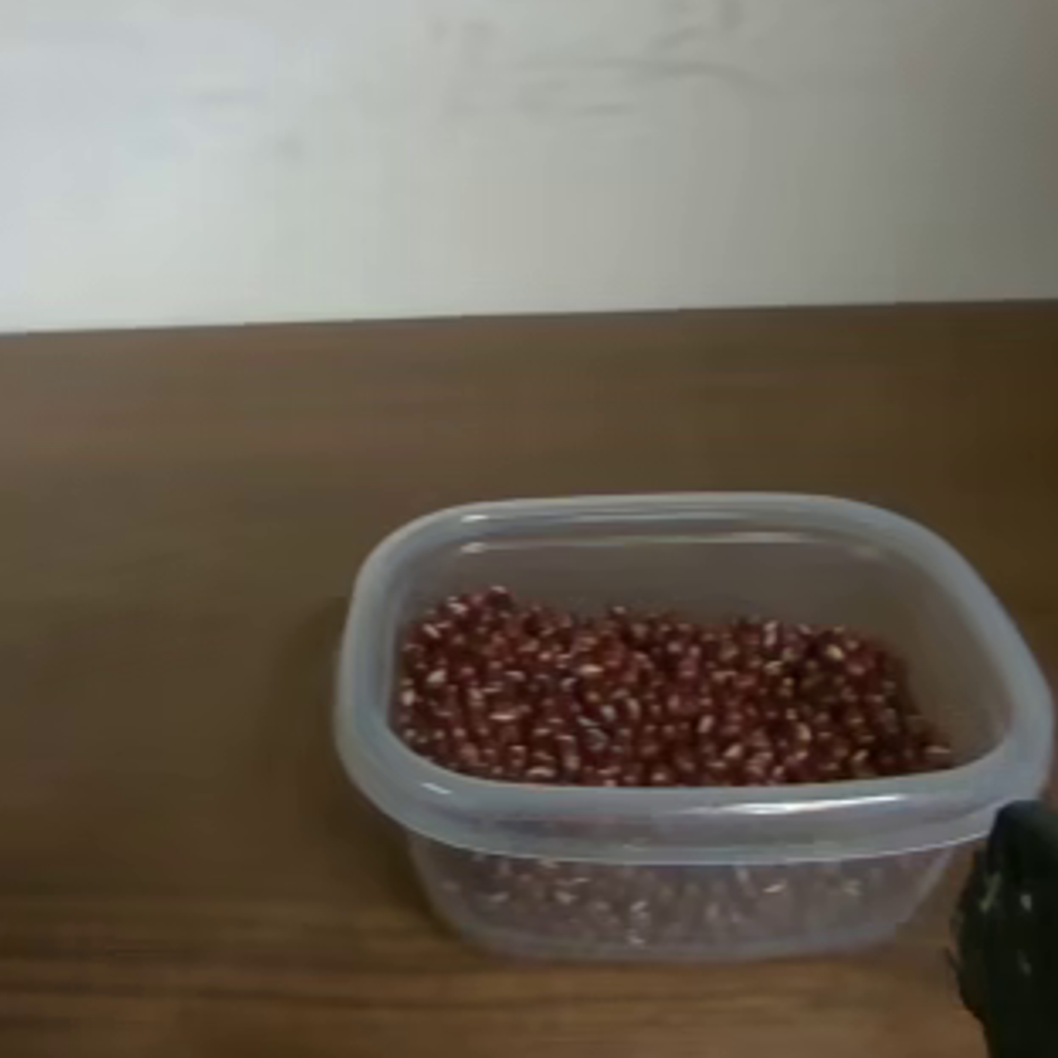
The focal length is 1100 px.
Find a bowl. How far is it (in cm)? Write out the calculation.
Pixel: (578, 873)
Opposite edges: (337, 729), (1052, 729)
Size in the image = 1052 - 337 = 715 px
Actual size ~ 15.5 cm
Distance from the camera = focal length * actual size / size in the image = 1100 * 15.5 / 715 = 23.8 cm
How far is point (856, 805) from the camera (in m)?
0.219
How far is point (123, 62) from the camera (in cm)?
56.0
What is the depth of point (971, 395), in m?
0.529
